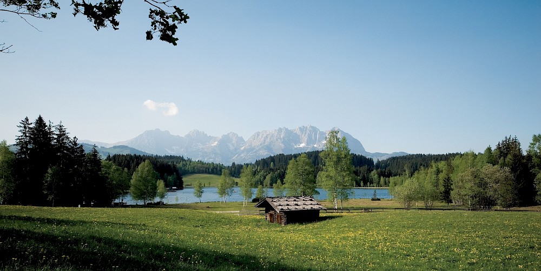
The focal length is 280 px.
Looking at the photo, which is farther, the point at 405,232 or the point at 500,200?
the point at 500,200

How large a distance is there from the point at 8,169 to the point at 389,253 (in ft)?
230

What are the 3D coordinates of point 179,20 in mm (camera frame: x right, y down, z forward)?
(-2078, -2621, 6461)

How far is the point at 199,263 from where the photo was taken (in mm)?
12859

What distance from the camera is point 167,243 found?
17891mm

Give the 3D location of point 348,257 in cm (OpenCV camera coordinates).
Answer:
(541, 851, 1977)

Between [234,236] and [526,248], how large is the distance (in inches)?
945

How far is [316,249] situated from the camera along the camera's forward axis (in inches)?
879

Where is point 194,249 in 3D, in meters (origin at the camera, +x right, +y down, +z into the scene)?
(-4.56, 6.79, 16.98)

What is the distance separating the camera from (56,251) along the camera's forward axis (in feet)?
32.3

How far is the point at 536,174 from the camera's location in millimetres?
75500

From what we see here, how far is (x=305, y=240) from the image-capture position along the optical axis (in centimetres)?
2725

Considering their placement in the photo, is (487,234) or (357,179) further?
(357,179)

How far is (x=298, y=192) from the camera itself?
239ft

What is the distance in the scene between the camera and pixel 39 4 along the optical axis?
10.2m

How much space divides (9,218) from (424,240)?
1423 inches

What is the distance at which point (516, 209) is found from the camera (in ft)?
229

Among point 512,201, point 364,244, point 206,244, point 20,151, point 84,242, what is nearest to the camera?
point 84,242

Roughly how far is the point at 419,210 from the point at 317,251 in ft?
162

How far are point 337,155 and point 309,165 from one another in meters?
9.77

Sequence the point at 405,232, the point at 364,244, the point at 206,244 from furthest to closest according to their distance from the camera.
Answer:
the point at 405,232 → the point at 364,244 → the point at 206,244

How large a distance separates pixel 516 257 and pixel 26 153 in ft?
255
